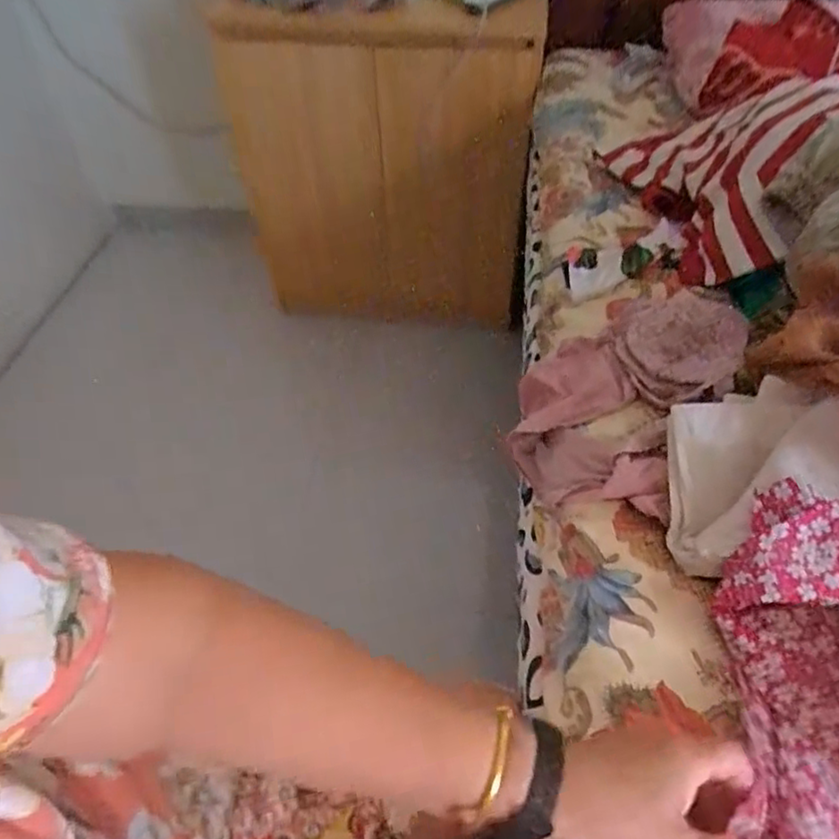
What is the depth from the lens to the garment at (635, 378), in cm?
63.7
